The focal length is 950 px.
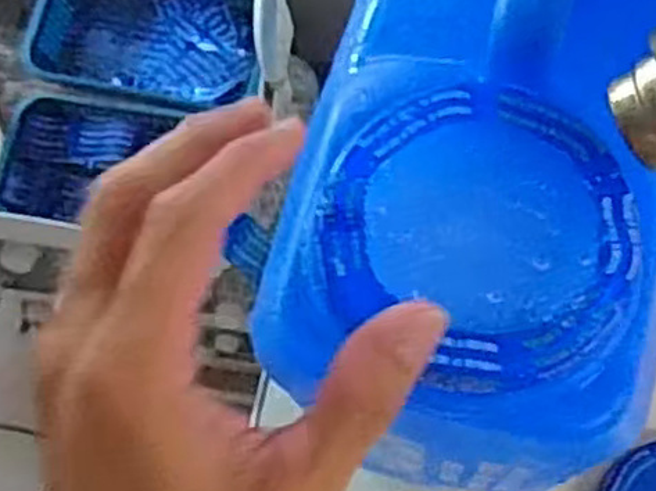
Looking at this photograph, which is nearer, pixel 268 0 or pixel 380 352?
pixel 380 352

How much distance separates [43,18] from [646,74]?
78.7 centimetres

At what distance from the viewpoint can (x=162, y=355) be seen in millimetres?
253

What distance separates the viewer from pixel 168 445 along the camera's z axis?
0.252 meters

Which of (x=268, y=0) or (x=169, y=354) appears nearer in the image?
(x=169, y=354)

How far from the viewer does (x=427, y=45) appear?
1.418 ft

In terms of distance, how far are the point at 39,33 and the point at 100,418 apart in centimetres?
79.8

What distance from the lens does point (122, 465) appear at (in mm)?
254

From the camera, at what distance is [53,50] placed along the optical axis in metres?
0.975

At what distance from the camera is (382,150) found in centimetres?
34.3

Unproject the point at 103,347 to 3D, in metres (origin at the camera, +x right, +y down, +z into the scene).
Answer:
(-0.057, 0.026, 0.252)

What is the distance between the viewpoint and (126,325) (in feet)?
0.829

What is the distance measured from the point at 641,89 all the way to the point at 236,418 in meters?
0.169

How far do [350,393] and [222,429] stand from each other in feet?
0.114

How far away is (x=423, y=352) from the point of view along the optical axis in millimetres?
259

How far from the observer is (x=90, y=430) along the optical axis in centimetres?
25.3

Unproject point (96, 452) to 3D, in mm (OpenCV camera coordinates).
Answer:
(-60, 54, 254)

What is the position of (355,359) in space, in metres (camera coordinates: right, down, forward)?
(0.008, 0.031, 0.254)
